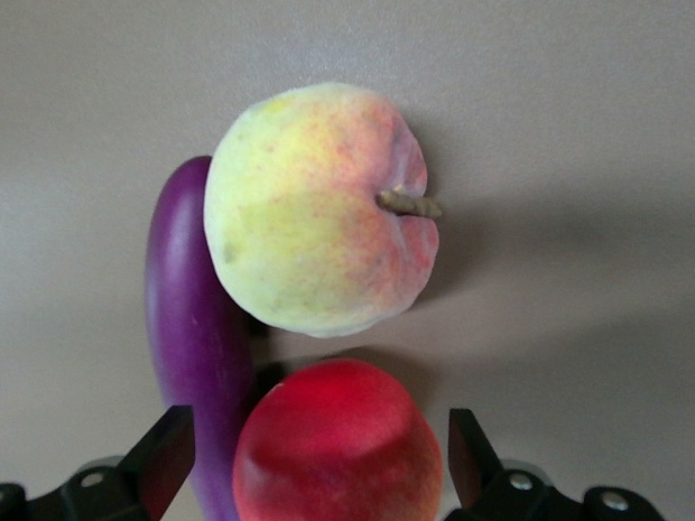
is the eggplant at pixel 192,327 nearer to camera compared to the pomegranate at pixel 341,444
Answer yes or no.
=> no
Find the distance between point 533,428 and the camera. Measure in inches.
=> Depth: 7.1 inches.
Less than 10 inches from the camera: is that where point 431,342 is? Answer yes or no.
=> yes
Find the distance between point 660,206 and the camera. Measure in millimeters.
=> About 155 millimeters from the camera.
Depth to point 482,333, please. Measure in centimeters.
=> Roughly 17.8 centimeters.
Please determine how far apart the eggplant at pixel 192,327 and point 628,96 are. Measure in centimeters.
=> 17.9 centimeters or so.
